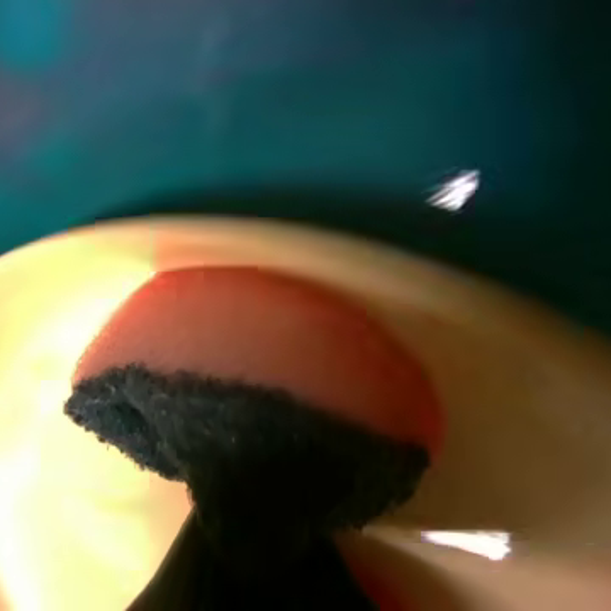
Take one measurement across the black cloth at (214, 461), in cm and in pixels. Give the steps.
Real size ≈ 4.4 cm
Endpoints: (67, 402), (366, 523)
Apparent size = sqrt((366 - 67)^2 + (523 - 402)^2) = 323 px
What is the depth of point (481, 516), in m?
0.087
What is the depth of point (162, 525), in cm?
12.0
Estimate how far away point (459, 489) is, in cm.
8.7
